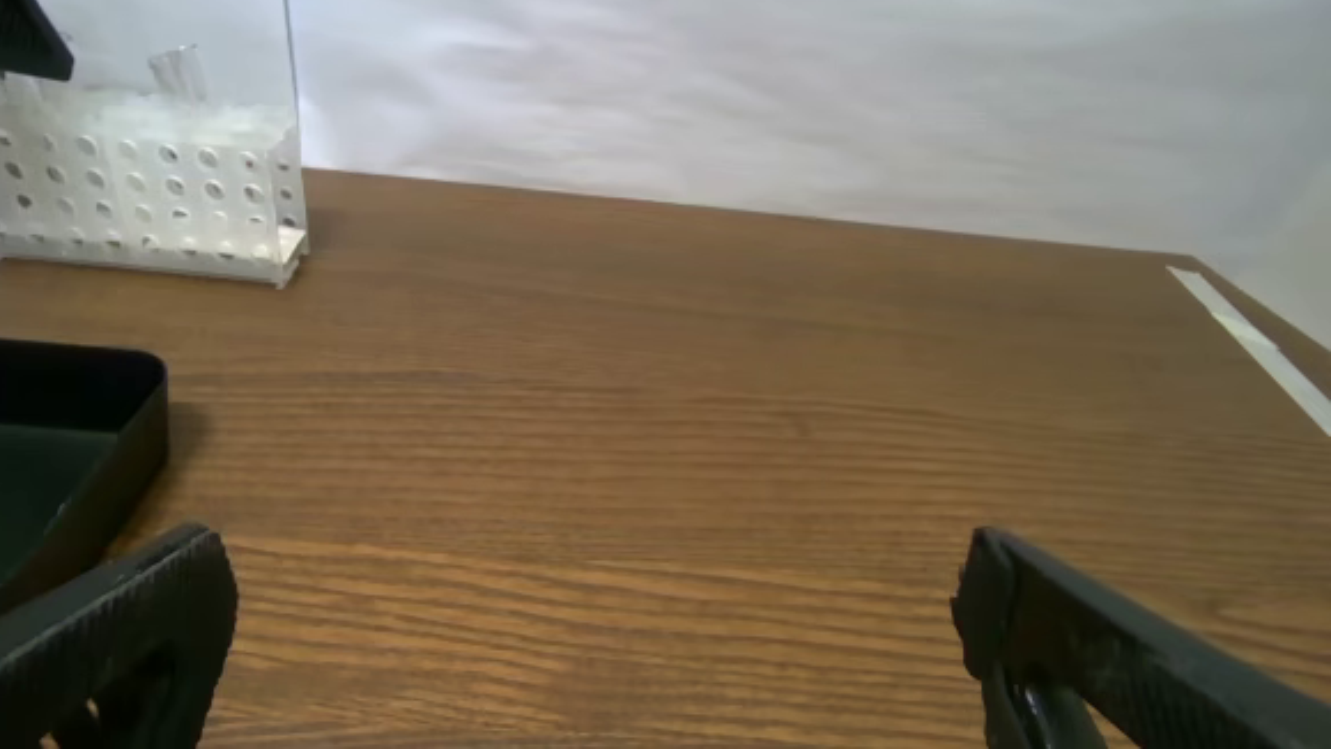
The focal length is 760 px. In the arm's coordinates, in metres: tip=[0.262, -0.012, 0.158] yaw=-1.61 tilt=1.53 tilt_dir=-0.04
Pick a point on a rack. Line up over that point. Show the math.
Rack: at (125, 187)
Going straight down, the gripper lands: below the picture
Offset right in the picture ≈ -0.263 m
Offset up in the picture ≈ 0.335 m
Picture right, in the arm's axes = (cos(yaw), sin(yaw)) = (cos(-1.61), sin(-1.61)) = (-0.039, -0.999)
Picture up, in the arm's axes = (-sin(yaw), cos(yaw)) = (0.999, -0.039)
Move = offset right × picture right + offset up × picture up = -0.263 × (-0.039, -0.999) + 0.335 × (0.999, -0.039) = (0.345, 0.250) m
Target = tip + move = (0.262, -0.012) + (0.345, 0.250) = (0.607, 0.238) m
Distance to move = √(0.345² + 0.250²) = 0.426 m
Lined up to begin with (within 0.02 m)? 0.426 ≥ 0.02, so no
